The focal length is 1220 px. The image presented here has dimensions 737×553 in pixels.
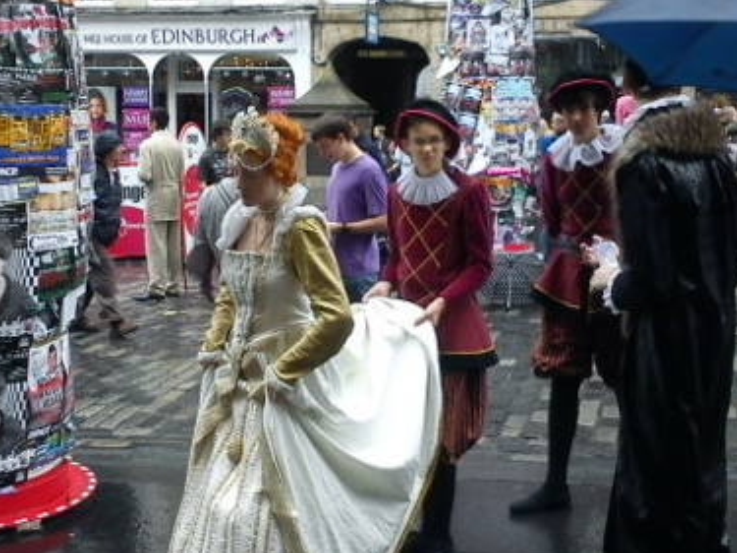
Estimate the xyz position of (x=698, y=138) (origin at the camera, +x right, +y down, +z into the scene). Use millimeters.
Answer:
(1116, -466, 4160)

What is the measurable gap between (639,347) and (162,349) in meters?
6.50

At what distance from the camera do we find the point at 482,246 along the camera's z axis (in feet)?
17.2

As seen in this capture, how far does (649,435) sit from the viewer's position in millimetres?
4173

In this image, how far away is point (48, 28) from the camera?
5643 mm

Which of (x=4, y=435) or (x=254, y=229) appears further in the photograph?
(x=4, y=435)

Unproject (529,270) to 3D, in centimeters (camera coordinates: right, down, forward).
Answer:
(156, -6, 1192)

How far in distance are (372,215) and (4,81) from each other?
3.00 m

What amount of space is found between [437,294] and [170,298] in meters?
8.06

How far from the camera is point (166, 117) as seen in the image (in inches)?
533

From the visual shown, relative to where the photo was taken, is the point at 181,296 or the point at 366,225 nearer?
the point at 366,225

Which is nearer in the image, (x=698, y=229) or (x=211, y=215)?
(x=698, y=229)

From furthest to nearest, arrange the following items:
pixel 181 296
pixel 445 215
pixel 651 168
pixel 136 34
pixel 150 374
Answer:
pixel 136 34
pixel 181 296
pixel 150 374
pixel 445 215
pixel 651 168

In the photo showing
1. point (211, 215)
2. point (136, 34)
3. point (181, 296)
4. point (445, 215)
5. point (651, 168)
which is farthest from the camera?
point (136, 34)

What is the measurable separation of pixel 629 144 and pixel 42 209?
2.85 metres

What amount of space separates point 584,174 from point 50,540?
9.74ft

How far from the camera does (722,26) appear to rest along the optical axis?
355cm

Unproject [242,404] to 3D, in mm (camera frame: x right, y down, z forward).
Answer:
(-462, 467, 4507)

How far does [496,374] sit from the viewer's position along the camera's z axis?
8937mm

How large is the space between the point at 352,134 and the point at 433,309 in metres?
3.37

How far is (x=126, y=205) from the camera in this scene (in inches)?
615

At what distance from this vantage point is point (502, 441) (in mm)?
7212

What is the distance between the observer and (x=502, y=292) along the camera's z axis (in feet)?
39.3
